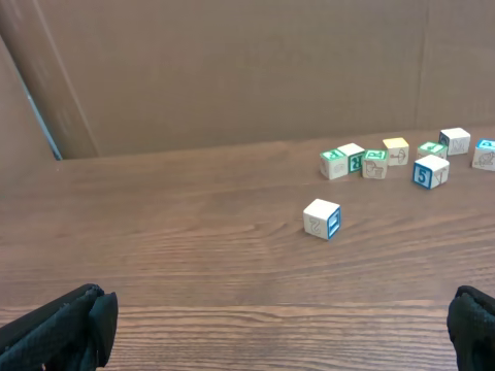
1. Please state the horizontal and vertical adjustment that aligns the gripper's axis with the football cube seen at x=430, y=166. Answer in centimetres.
Right 19.7 cm and down 8.7 cm.
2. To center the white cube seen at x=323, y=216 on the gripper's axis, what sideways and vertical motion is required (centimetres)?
Right 5.6 cm and down 11.2 cm.
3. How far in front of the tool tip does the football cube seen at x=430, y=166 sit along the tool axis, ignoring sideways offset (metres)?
0.310 m.
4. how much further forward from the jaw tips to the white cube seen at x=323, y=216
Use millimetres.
233 mm.
